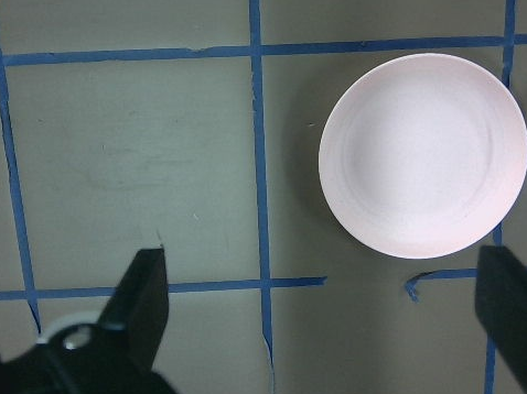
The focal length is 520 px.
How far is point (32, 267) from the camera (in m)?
0.517
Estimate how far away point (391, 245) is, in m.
0.505
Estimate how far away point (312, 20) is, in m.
0.477
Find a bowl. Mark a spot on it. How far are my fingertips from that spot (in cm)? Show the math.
Where the fingertips would meet: pixel (320, 259), depth ≈ 15.9 cm
Bowl: pixel (425, 146), depth ≈ 50.1 cm
Forward = object depth - fingertip depth = 50.1 - 15.9 = 34.2 cm
Right of the fingertips ≈ 12.6 cm
Down from the fingertips ≈ -2.7 cm
Total distance = sqrt(forward^2 + right^2 + down^2) = sqrt(34.2^2 + 12.6^2 + (-2.7)^2) = 36.5 cm
